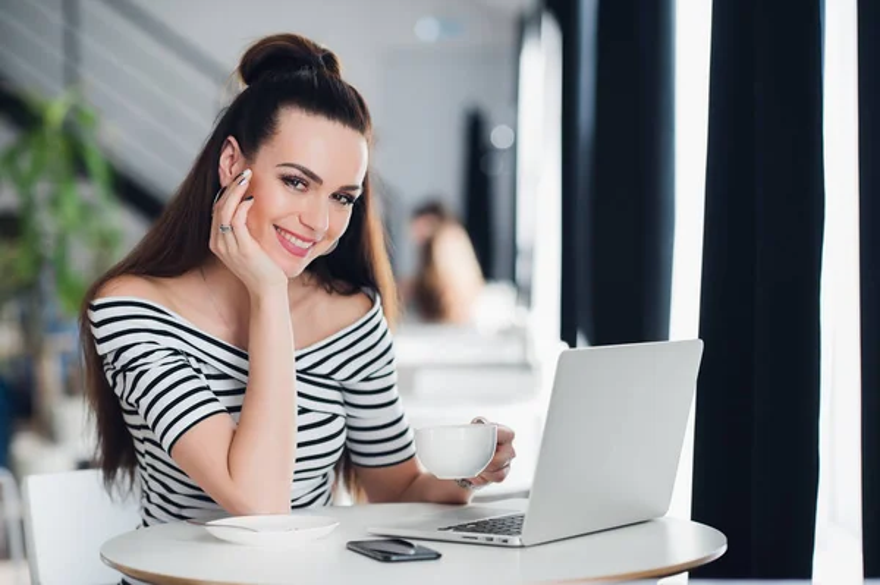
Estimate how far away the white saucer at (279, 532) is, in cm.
139.3
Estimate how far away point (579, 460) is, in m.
1.388
